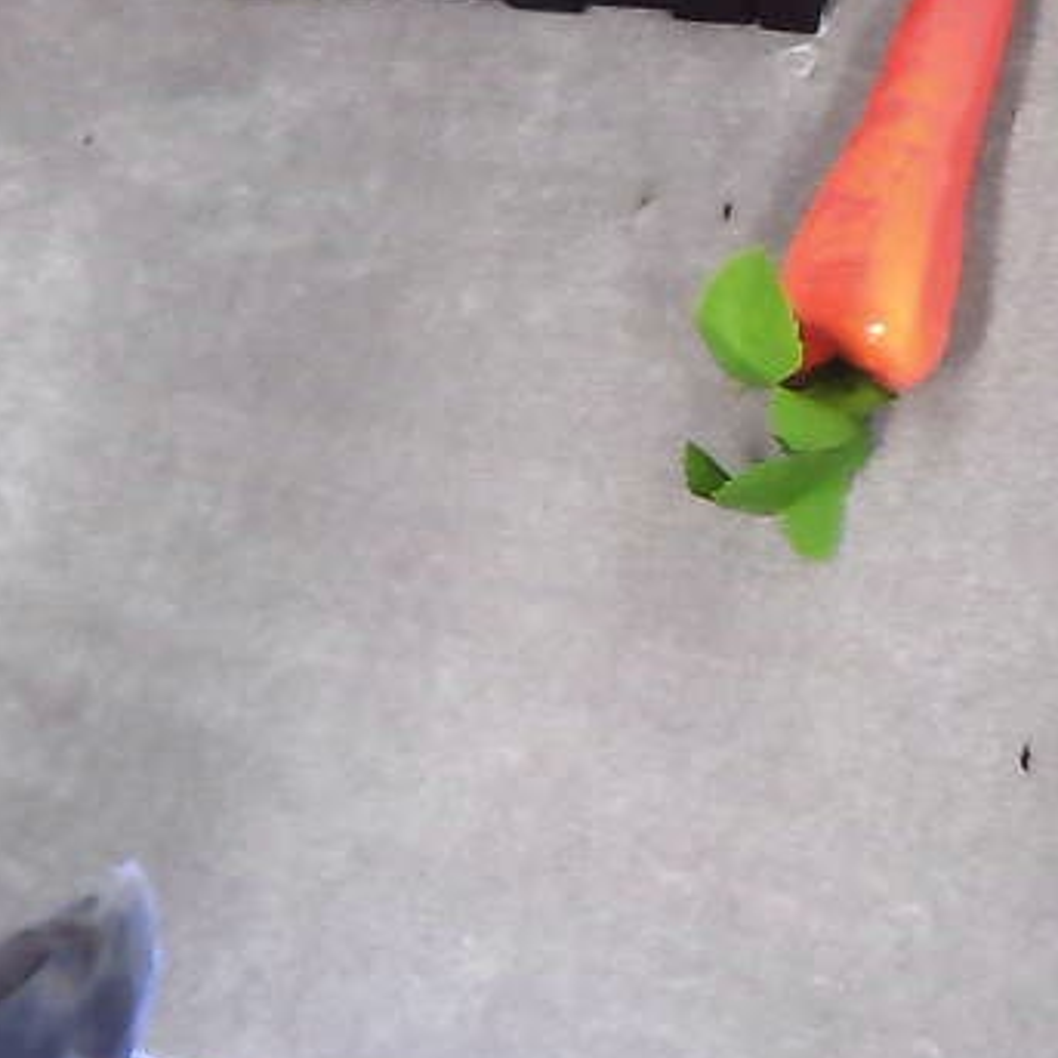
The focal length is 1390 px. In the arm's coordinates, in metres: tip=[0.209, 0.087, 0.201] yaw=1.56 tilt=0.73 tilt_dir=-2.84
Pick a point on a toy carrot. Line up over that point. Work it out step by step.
Toy carrot: at (846, 328)
Spot straight below the gripper: (864, 1031)
Offset right in the picture ≈ 0.007 m
Offset up in the picture ≈ 0.152 m
Picture right, in the arm's axes = (cos(yaw), sin(yaw)) = (cos(1.56), sin(1.56)) = (0.011, 1.000)
Picture up, in the arm's axes = (-sin(yaw), cos(yaw)) = (-1.000, 0.011)
Move = offset right × picture right + offset up × picture up = 0.007 × (0.011, 1.000) + 0.152 × (-1.000, 0.011) = (-0.152, 0.009) m
Goal = tip + move = (0.209, 0.087) + (-0.152, 0.009) = (0.057, 0.096) m
Distance to move = √((-0.152)² + 0.009²) = 0.152 m
Lined up before the move (within 0.02 m)? 0.152 ≥ 0.02, so no
